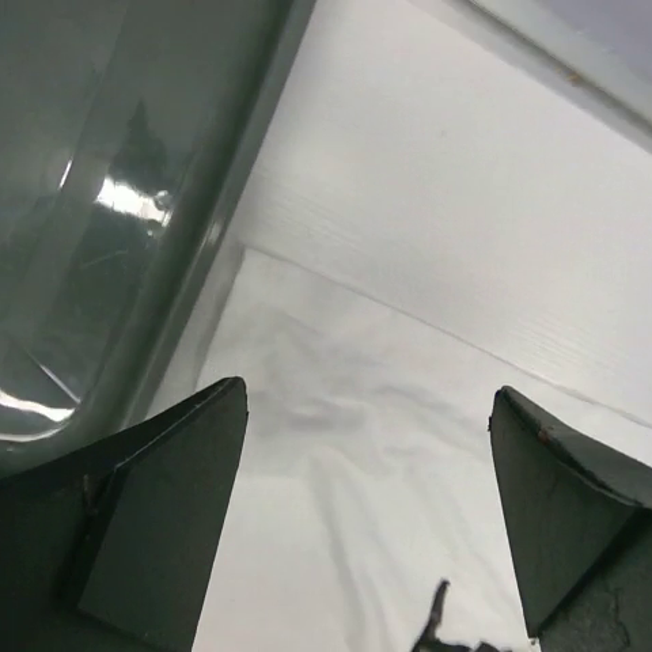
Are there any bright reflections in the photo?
Yes, there are bright reflections of light on the shiny, dark greenish-grey plastic at the left.
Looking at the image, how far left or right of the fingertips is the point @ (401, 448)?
Right 0.014 m
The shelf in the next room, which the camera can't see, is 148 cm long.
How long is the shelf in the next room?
The shelf in the next room is 148 cm long.
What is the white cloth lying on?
The white cloth is lying on a white surface.
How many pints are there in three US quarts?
There are six US pints in three US quarts.
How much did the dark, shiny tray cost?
The photo can't show what the tray cost, so I can't tell.
